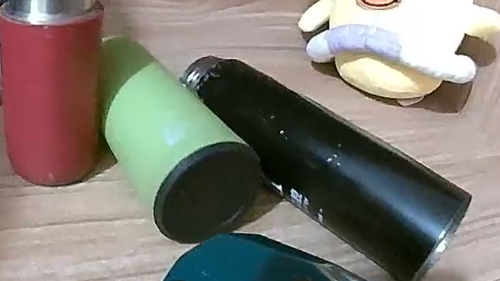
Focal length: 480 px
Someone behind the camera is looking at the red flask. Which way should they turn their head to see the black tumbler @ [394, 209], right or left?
right
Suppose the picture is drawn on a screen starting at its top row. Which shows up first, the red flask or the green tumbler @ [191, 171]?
the red flask
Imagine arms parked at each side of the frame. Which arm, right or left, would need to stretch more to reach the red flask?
right
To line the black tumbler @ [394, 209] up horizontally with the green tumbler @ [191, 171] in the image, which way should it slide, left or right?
left
